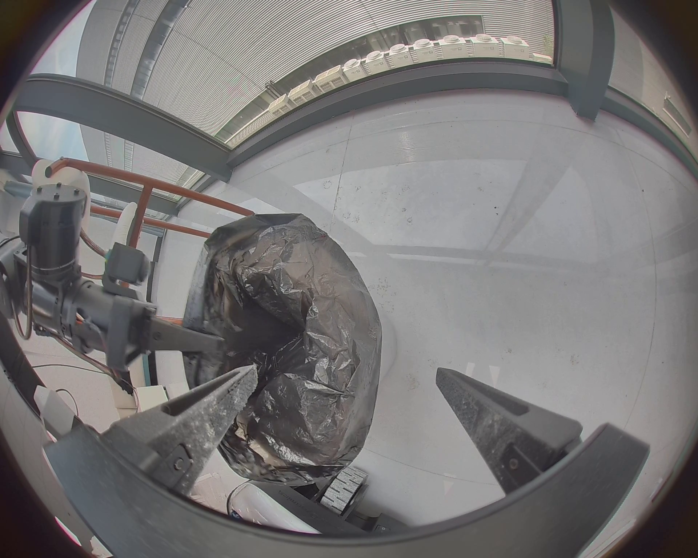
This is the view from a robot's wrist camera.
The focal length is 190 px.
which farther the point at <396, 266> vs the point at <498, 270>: the point at <396, 266>
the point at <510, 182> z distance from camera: 27cm
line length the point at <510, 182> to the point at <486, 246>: 15cm
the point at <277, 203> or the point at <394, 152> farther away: the point at <277, 203>
